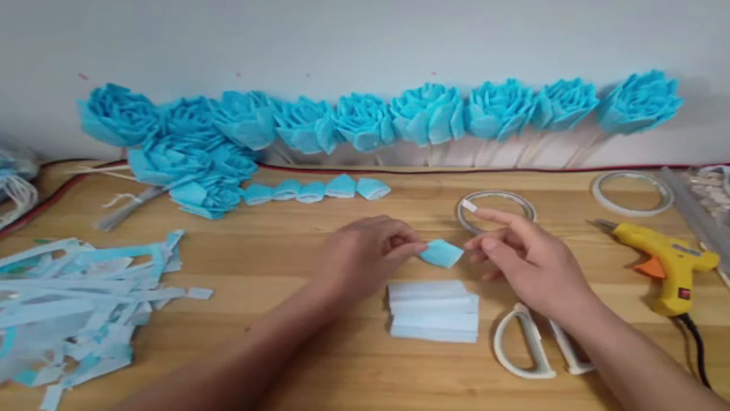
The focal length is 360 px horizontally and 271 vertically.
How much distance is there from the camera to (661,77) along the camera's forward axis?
325 mm

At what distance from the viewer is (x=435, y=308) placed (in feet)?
0.993

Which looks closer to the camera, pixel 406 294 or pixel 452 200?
pixel 406 294

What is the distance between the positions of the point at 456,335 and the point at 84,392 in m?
0.324

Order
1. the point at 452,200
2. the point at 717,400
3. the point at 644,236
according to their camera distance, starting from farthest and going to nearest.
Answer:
the point at 452,200, the point at 644,236, the point at 717,400

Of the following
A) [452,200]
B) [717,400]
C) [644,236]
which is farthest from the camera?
[452,200]

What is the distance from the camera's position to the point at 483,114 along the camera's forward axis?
14.09 inches

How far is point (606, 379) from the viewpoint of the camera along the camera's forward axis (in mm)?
228

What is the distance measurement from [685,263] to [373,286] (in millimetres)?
305

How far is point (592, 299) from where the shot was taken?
23.7cm

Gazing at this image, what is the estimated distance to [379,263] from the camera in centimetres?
30.2

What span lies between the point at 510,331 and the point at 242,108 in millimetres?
386

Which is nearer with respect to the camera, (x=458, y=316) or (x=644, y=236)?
(x=458, y=316)

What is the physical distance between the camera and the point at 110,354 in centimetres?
32.0

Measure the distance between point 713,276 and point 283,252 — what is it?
44.6 centimetres

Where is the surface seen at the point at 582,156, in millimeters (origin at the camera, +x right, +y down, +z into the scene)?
(275, -83, 451)

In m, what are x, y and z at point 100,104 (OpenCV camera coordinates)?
(-0.219, -0.107, 0.372)

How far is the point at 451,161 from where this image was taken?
47.3 cm

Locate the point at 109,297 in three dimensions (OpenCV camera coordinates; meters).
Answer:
(-0.232, 0.113, 0.350)

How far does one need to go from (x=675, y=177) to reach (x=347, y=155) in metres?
0.406

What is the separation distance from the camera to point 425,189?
45.0 centimetres

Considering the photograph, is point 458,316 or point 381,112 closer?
point 458,316

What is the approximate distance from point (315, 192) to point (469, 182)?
0.187 metres
